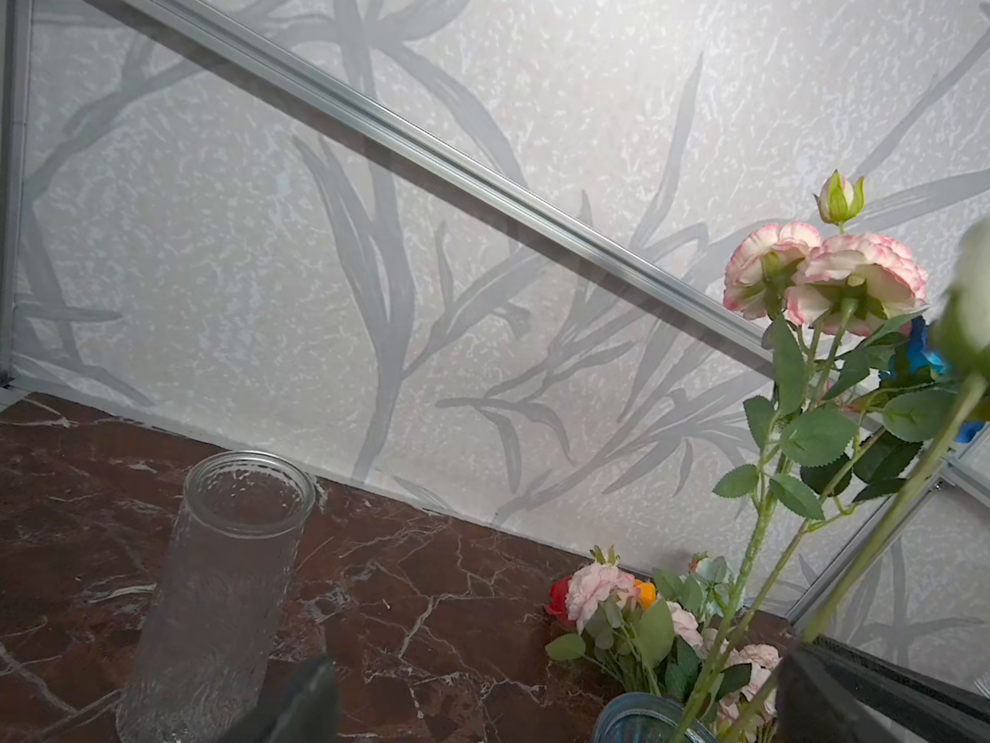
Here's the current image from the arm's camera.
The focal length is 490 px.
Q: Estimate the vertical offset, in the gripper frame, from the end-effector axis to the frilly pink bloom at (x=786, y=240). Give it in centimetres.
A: Move the gripper 3.1cm up.
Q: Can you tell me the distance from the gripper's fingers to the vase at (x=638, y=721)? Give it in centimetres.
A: Around 21.3cm to the vase at (x=638, y=721).
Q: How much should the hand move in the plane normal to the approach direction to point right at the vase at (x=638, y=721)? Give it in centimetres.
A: Shift 4.7cm right and 17.9cm down.
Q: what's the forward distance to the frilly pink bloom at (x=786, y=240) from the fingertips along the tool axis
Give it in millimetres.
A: Roughly 297mm ahead of the tips.
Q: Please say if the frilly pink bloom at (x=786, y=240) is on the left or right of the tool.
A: Right!
